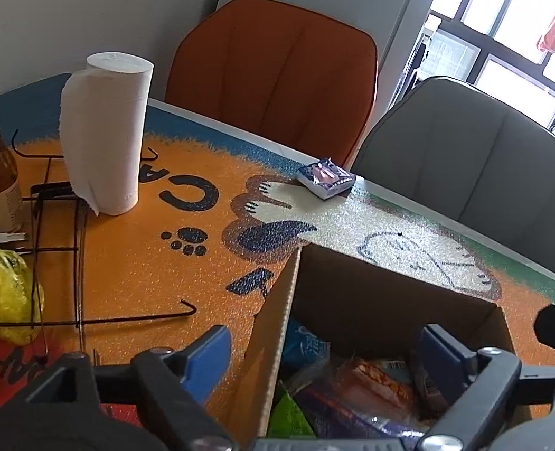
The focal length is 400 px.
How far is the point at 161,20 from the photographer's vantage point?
828 mm

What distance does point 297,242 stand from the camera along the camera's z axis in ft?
1.34

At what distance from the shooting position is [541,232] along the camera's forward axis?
0.62m

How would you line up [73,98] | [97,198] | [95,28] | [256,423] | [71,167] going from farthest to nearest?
[95,28]
[97,198]
[71,167]
[73,98]
[256,423]

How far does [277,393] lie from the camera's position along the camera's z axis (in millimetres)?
196

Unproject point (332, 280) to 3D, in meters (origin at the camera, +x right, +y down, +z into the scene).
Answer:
(0.036, 0.036, 0.256)

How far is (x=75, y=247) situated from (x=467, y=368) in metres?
0.32

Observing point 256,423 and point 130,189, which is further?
point 130,189

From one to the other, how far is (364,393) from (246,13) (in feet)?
2.83

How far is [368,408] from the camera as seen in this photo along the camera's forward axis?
7.78 inches

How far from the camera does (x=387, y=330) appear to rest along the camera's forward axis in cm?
27.2

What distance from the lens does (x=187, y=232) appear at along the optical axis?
1.230 feet

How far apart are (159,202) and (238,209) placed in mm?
86

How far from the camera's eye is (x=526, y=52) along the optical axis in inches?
96.15

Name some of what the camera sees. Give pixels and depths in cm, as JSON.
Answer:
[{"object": "yellow bag", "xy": [7, 281], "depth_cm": 22.9}, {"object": "orange chair", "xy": [278, 63], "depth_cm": 84.6}, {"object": "paper towel roll", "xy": [106, 132], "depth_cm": 30.4}, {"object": "small blue-and-pink snack packet", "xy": [326, 178], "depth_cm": 49.5}, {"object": "grey chair", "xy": [480, 159], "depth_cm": 67.5}, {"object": "open cardboard box", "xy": [358, 301], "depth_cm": 26.2}]

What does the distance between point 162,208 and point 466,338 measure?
307 mm

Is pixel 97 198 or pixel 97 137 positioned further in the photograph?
pixel 97 198

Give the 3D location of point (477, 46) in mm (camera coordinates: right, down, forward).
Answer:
(1526, -1445, 2581)
